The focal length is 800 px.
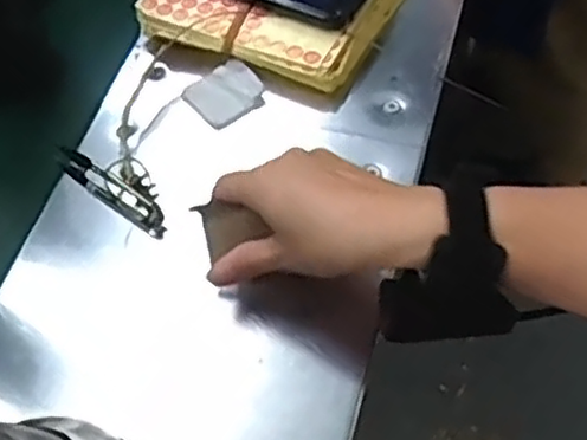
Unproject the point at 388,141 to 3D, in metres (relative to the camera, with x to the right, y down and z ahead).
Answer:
(0.067, -0.055, 0.566)

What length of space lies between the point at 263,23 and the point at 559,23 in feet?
1.945

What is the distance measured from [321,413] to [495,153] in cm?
94.5

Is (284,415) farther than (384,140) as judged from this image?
No

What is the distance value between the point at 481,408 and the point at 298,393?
828mm

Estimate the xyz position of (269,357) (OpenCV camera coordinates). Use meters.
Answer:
(-0.014, 0.081, 0.472)

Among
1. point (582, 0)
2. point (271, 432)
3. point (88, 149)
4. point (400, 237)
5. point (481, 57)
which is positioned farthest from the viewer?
point (481, 57)

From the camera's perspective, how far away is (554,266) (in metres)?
0.393

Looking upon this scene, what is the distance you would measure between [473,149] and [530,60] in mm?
228

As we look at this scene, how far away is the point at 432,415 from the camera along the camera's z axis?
122.1 centimetres

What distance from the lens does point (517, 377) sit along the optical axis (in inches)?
46.83

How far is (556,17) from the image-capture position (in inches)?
40.85

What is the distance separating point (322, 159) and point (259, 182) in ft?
0.121

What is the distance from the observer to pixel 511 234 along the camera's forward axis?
38.9cm

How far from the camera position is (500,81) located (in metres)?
1.160

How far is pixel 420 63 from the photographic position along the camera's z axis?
1.057 m

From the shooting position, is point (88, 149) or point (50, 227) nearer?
point (88, 149)

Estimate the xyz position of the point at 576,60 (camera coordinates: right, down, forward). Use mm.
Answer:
(389, -219, 1118)

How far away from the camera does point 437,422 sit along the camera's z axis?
1221 mm

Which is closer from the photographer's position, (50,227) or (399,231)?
(399,231)

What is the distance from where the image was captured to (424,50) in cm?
104.3

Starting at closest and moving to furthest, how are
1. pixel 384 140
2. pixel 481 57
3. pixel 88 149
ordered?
pixel 384 140 < pixel 88 149 < pixel 481 57
